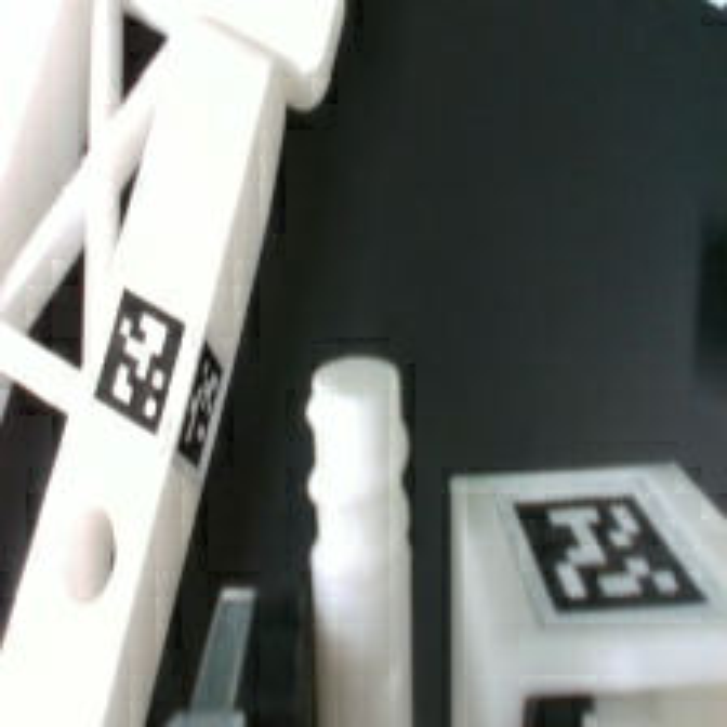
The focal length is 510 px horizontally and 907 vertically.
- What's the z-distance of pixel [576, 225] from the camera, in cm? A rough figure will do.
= 19
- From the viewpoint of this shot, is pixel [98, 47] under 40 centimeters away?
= yes
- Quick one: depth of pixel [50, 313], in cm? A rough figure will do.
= 18
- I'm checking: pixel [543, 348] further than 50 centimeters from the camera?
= no
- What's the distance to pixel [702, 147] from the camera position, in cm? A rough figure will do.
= 20
